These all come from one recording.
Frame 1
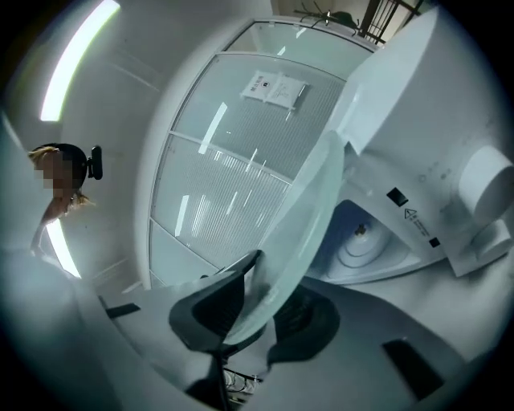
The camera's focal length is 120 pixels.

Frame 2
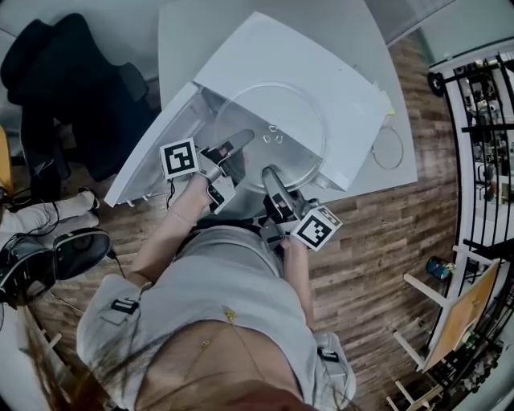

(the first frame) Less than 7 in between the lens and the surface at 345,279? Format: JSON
{"value": false}
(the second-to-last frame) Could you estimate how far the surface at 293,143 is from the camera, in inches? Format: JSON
{"value_in": 31.5}
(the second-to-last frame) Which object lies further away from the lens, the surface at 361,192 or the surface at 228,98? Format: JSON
{"value": "surface at 228,98"}
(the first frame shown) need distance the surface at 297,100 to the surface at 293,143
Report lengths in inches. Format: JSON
{"value_in": 14.3}
